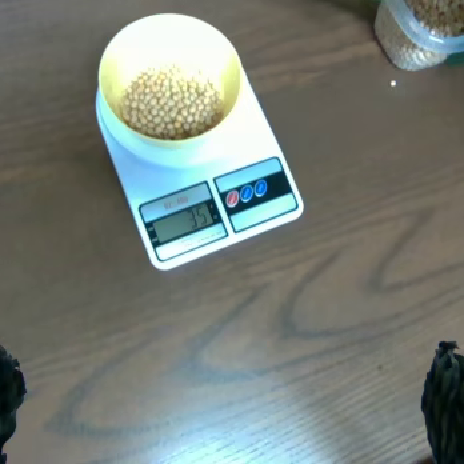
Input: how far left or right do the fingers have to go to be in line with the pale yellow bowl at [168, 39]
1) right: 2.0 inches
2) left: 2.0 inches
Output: 2
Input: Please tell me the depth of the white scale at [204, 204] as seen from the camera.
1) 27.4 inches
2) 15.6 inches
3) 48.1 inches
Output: 2
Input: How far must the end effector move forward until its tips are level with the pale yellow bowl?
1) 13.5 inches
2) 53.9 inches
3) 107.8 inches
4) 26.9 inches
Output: 1
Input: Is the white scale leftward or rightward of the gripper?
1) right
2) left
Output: 2
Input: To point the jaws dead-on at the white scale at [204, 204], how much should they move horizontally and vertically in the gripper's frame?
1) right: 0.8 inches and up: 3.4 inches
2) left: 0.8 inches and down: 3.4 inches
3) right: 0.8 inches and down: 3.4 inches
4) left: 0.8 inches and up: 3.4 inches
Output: 2
